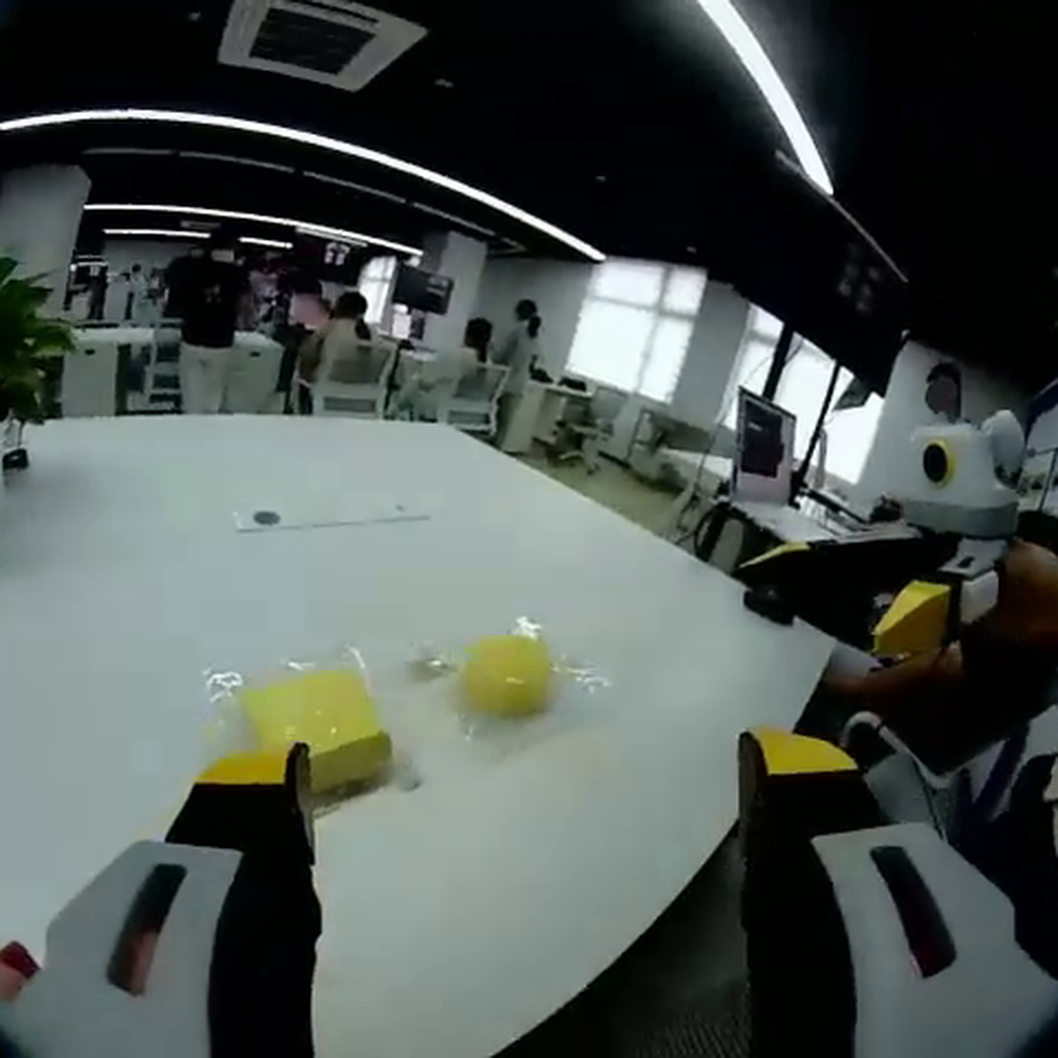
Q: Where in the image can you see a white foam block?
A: I can't tell, because I don't see any white foam block.
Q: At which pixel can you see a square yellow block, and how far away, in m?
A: (316, 717), 0.26 meters
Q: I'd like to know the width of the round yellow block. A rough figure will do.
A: 0.08 meters
